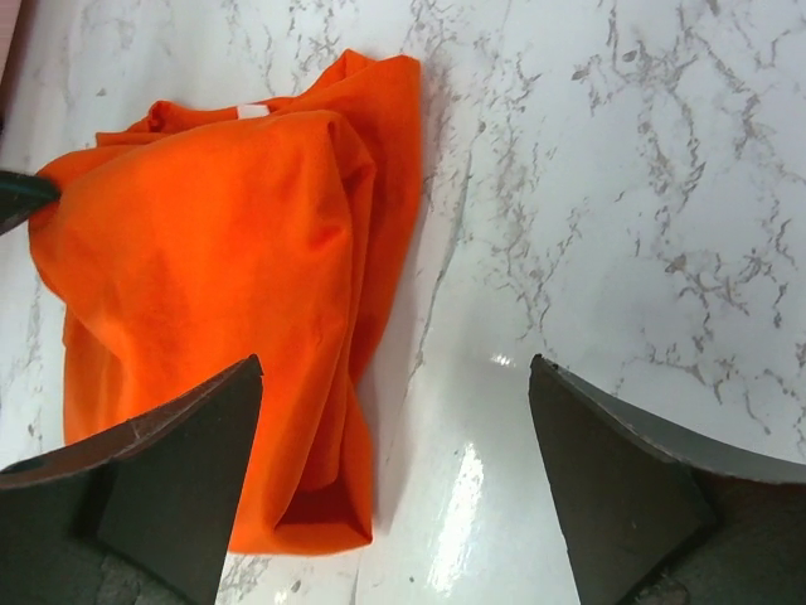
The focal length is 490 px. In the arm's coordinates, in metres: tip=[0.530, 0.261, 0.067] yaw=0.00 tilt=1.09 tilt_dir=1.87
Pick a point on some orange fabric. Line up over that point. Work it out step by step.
Orange fabric: pixel (210, 238)
Where the gripper would land: (456, 372)
Gap right in the picture ≈ -0.088 m
Gap up in the picture ≈ 0.055 m
Picture right, in the arm's axes = (cos(yaw), sin(yaw)) = (cos(0.00), sin(0.00)) = (1.000, 0.000)
Picture up, in the arm's axes = (-sin(yaw), cos(yaw)) = (0.000, 1.000)
Move = gap right × picture right + gap up × picture up = -0.088 × (1.000, 0.000) + 0.055 × (0.000, 1.000) = (-0.088, 0.055) m
Target = tip + move = (0.530, 0.261) + (-0.088, 0.055) = (0.442, 0.316) m
Distance to move = √((-0.088)² + 0.055²) = 0.104 m
Lined up to begin with (within 0.02 m)? 0.104 ≥ 0.02, so no
